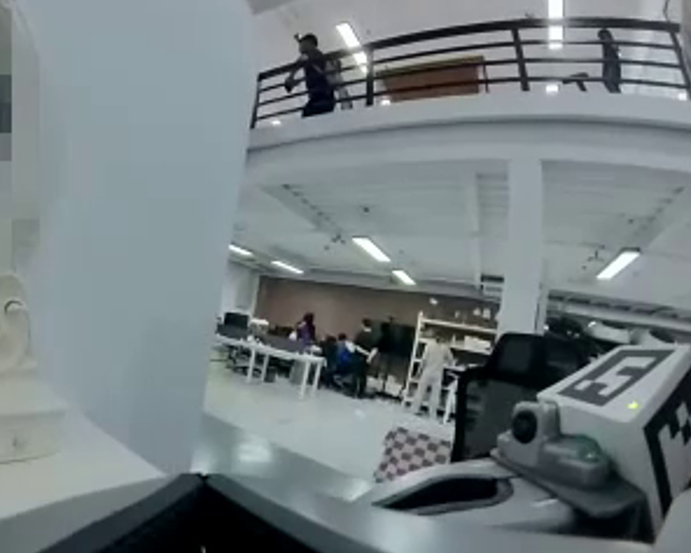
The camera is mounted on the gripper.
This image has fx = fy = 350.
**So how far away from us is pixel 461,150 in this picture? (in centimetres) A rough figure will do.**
275

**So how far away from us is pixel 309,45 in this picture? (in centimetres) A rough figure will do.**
359

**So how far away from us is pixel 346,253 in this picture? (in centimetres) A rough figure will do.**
527

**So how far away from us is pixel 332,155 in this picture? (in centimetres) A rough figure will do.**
314

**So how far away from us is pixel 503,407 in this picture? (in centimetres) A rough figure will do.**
132

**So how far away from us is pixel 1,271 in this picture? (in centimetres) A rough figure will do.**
39

